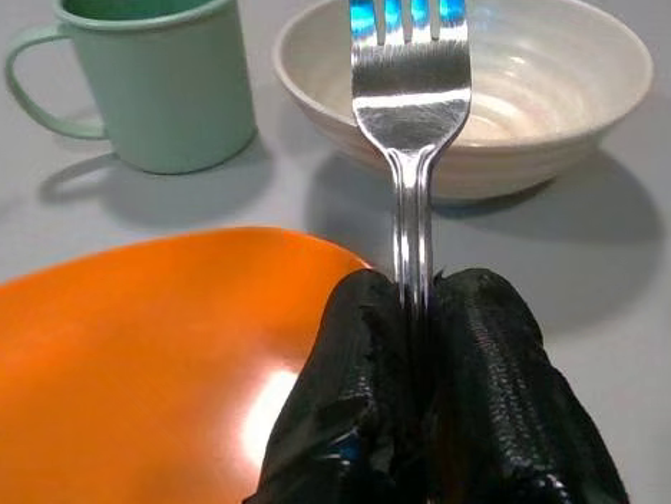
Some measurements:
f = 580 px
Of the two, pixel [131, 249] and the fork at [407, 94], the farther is pixel [131, 249].
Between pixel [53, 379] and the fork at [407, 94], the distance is 7 inches.
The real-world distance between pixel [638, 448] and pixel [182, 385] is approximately 6 inches.
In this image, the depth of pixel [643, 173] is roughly 11 inches.
